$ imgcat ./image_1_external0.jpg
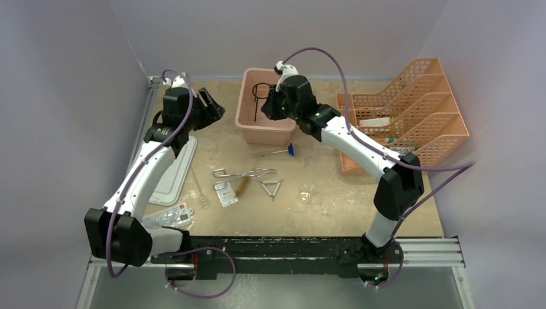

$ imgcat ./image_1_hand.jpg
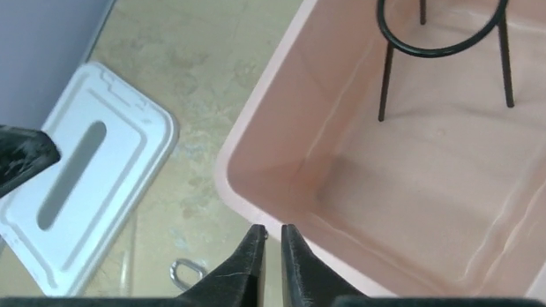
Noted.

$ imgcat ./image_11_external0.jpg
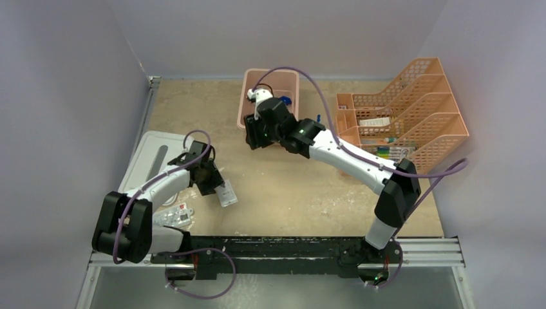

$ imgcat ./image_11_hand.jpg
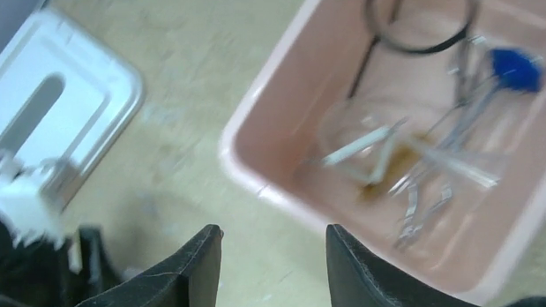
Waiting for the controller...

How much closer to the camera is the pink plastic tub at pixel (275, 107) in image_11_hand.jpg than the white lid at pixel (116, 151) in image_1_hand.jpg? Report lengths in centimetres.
17.5 cm.
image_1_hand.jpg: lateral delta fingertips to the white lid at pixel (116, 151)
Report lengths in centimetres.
Left by 20.4 cm.
